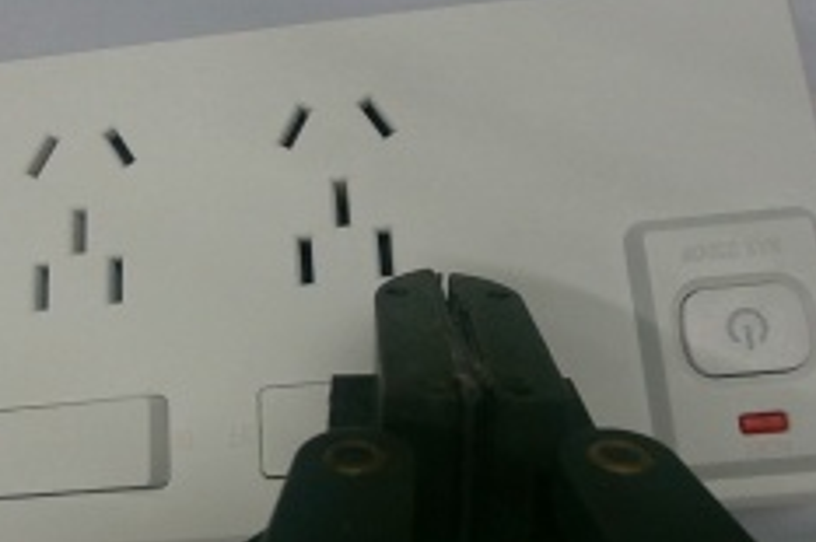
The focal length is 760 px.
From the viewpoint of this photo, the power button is 4 inches away.
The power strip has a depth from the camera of 5 inches.
